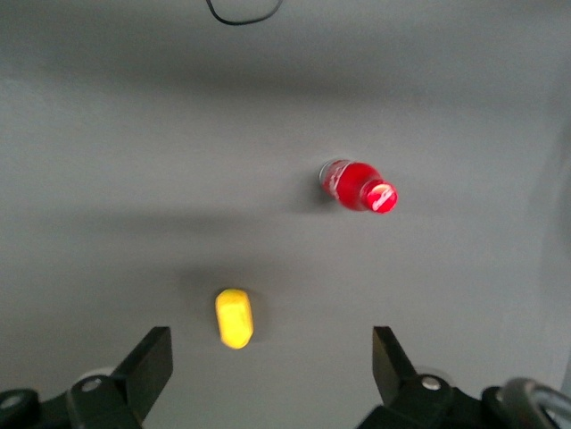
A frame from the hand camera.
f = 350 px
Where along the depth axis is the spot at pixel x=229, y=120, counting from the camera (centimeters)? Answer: 43.5 centimeters.
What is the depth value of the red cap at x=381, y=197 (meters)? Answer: 0.282 meters.
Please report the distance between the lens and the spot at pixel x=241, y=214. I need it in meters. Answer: 0.459 meters.
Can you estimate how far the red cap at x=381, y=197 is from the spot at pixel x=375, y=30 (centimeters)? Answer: 26.4 centimeters.
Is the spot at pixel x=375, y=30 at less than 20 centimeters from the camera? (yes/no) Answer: No.
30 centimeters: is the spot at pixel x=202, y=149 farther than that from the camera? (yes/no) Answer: Yes.
